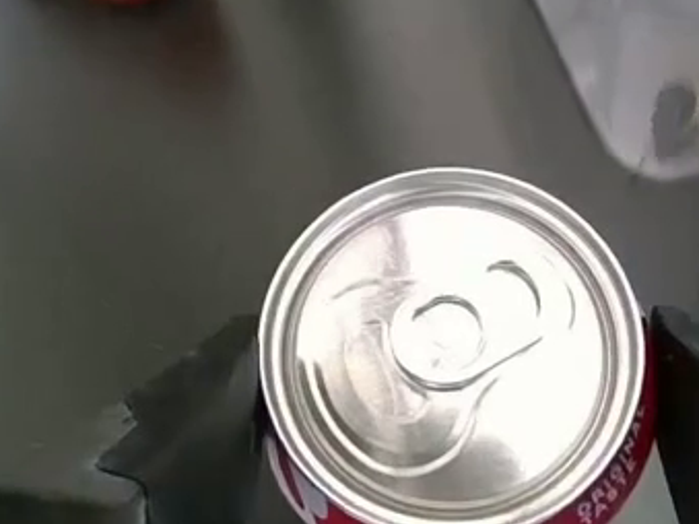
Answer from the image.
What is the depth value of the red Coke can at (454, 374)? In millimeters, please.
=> 98 mm
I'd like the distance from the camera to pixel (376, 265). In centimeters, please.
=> 10.6 cm
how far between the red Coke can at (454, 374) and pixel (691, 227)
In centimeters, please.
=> 21.2 cm
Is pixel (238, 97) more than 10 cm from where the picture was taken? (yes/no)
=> yes
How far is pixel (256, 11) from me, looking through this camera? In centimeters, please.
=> 35.3 cm
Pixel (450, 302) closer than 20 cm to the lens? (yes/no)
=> yes
